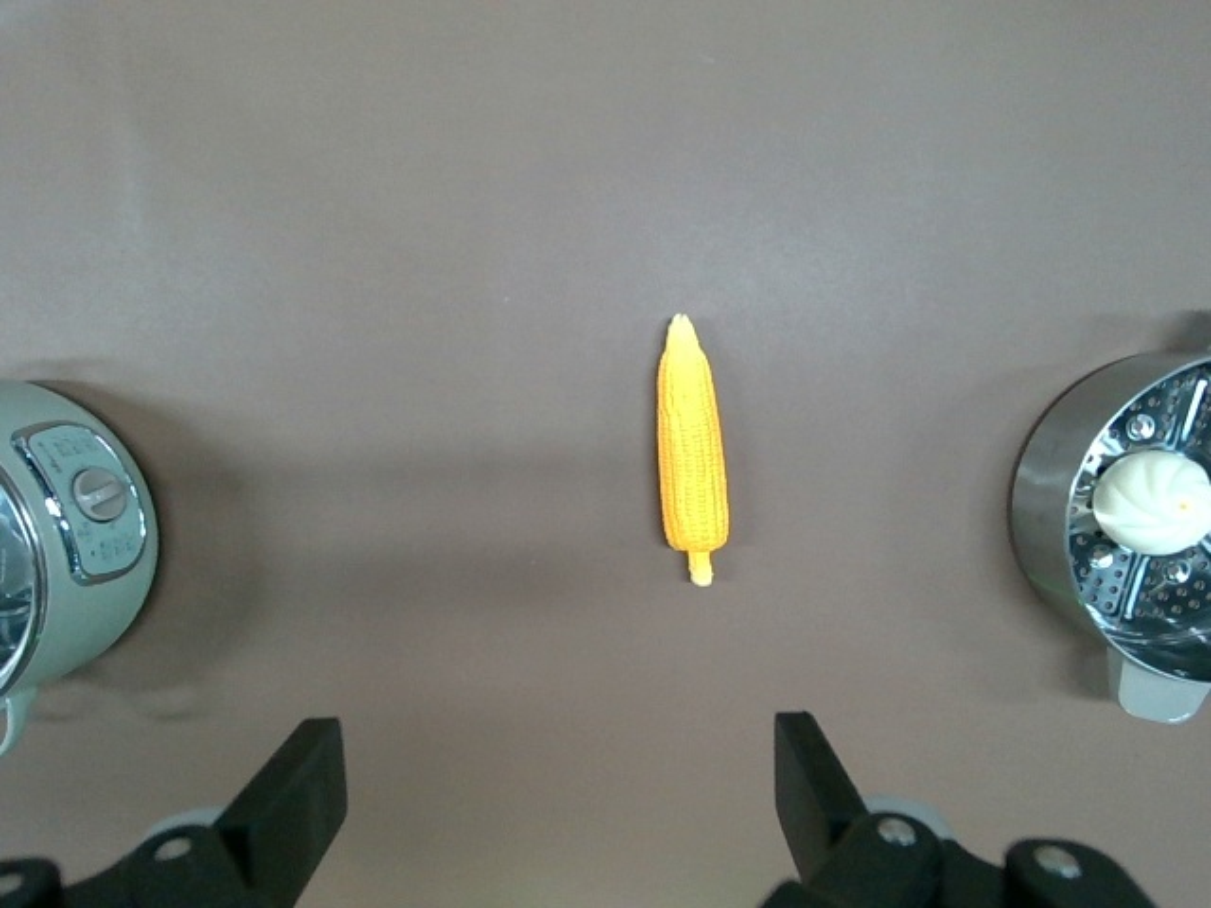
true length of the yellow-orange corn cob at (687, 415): 21 cm.
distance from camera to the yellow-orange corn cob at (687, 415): 55 cm.
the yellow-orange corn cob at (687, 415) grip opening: 5 cm.
